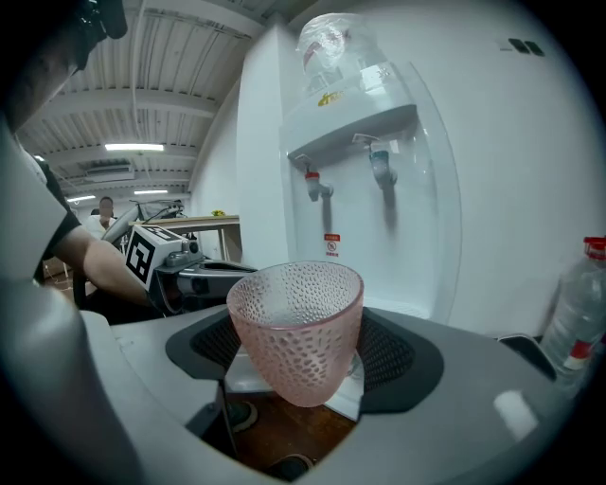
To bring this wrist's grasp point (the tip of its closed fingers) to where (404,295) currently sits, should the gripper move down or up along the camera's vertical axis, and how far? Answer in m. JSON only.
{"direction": "down", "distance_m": 0.037}

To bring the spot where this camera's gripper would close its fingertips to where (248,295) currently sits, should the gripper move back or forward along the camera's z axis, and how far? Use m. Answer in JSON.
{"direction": "back", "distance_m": 0.020}

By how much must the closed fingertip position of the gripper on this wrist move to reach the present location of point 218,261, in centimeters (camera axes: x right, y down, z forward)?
(-13.1, -1.5, 10.7)

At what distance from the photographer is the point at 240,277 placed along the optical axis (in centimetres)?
17.0

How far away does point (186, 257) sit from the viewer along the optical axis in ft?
0.58

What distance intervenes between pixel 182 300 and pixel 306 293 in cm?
19.0

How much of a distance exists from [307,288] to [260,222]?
0.69 metres

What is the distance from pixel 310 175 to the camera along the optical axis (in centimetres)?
22.9

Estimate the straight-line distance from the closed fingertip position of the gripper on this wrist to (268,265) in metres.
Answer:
0.67

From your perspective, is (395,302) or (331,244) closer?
(395,302)

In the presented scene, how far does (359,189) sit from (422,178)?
10.1cm

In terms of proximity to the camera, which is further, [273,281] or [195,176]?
[195,176]

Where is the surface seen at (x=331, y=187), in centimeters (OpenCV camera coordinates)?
(5.8, -10.0, 26.3)

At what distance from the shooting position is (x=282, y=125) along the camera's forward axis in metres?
0.28

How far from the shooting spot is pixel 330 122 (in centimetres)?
20.3

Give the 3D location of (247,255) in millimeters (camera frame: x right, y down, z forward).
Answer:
(-363, 111, 910)

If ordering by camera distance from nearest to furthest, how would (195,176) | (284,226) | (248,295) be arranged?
(248,295)
(284,226)
(195,176)

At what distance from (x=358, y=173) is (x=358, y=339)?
0.785 feet

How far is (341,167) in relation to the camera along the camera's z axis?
0.798 ft

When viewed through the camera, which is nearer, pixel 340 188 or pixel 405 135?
pixel 405 135

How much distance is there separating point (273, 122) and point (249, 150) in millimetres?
249

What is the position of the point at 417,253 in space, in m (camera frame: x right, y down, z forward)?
(0.168, 0.022, 0.174)

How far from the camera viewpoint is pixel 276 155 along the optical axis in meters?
0.60

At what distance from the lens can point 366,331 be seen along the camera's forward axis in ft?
0.22

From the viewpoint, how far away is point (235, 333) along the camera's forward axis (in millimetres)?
70

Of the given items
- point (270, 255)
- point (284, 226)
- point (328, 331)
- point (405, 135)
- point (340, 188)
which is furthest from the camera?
point (270, 255)

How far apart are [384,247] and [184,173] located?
6430 millimetres
